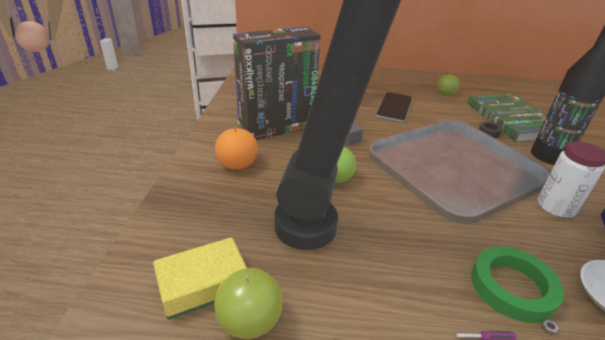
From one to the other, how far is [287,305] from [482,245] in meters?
0.331

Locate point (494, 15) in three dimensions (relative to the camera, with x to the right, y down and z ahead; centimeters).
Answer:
(56.4, -45.3, 113.3)

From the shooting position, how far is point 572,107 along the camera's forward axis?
0.749 metres

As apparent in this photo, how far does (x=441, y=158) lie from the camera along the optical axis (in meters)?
0.816

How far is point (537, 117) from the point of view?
946mm

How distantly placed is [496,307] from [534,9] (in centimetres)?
97.2

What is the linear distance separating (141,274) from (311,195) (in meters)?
0.264

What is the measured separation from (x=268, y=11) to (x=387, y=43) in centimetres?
38.3

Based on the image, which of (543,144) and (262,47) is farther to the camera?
(543,144)

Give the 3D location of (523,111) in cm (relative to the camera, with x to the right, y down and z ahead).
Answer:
(55.7, -14.7, 97.1)

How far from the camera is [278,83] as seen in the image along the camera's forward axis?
0.796m

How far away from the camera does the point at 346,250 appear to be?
1.953ft

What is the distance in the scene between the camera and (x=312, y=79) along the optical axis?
0.830 meters

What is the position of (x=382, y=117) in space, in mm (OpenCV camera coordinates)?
(197, -129, 950)

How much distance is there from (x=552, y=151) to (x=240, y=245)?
671mm

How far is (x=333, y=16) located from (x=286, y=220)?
81.0cm

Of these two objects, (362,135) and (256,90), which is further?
(362,135)

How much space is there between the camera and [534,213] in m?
0.687

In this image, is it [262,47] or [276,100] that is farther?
[276,100]

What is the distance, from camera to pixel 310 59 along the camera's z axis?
0.801 metres

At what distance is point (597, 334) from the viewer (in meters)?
0.496
